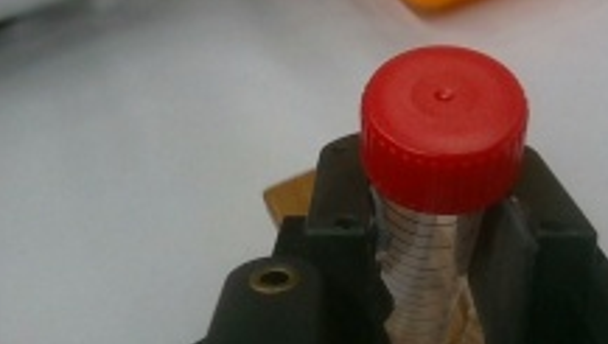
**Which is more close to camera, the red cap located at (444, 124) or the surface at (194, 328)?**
red cap located at (444, 124)

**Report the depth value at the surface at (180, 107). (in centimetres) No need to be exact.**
31

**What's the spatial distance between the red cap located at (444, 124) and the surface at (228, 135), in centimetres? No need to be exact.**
22

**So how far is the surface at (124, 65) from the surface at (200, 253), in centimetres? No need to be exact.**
14

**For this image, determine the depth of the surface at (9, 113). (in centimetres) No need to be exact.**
34

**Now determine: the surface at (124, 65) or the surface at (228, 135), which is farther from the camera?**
surface at (124, 65)

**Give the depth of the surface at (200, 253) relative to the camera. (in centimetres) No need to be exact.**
25

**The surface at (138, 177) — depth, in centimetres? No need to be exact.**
29

